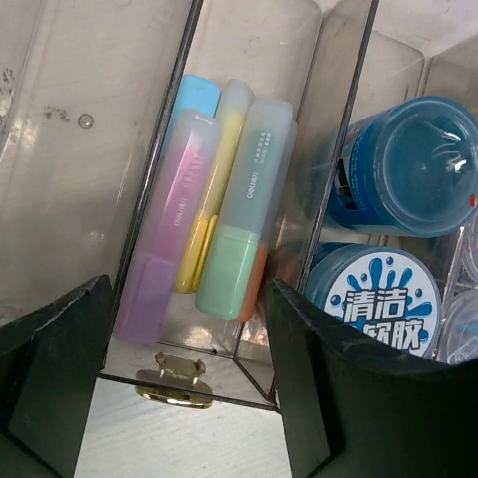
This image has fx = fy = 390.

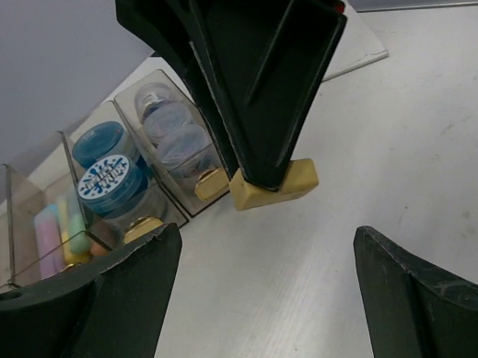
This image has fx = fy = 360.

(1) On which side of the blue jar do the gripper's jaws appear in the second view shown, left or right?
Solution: Right
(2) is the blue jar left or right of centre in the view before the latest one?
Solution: Right
